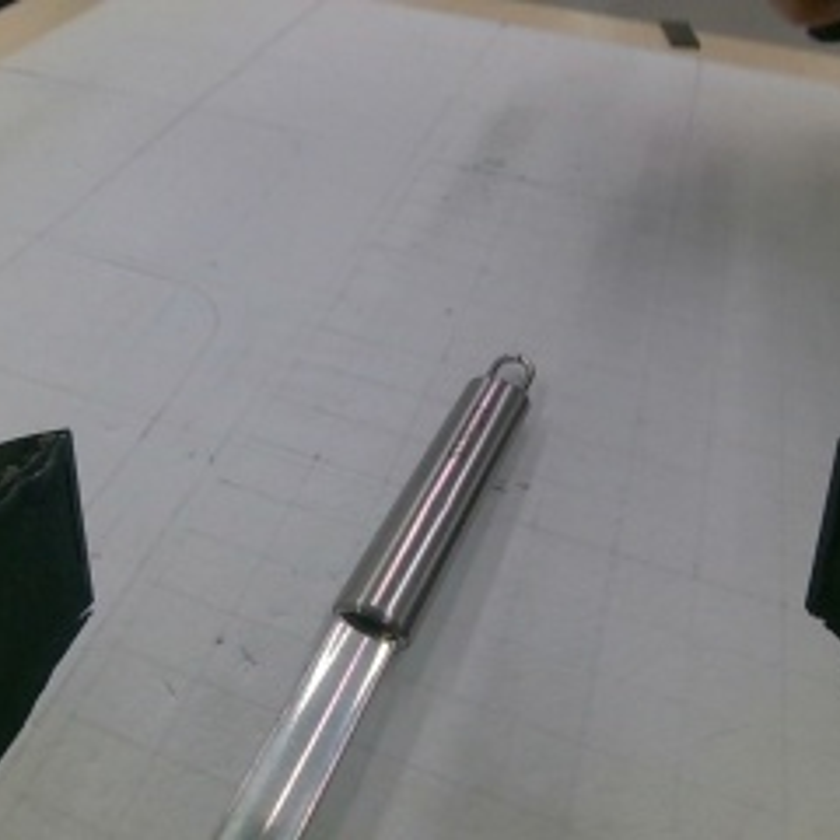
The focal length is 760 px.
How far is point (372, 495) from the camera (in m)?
0.235
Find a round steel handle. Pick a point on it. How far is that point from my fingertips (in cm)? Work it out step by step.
Where the fingertips would meet: pixel (436, 470), depth ≈ 11.4 cm
Round steel handle: pixel (435, 502), depth ≈ 22.1 cm
Ahead = object depth - fingertip depth = 22.1 - 11.4 = 10.7 cm
Right of the fingertips ≈ 0.9 cm
Down from the fingertips ≈ 1.6 cm
Total distance = √(ahead² + right² + down²) = √(10.7² + 0.9² + 1.6²) = 10.9 cm
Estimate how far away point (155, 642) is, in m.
0.199
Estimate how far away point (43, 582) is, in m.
0.073
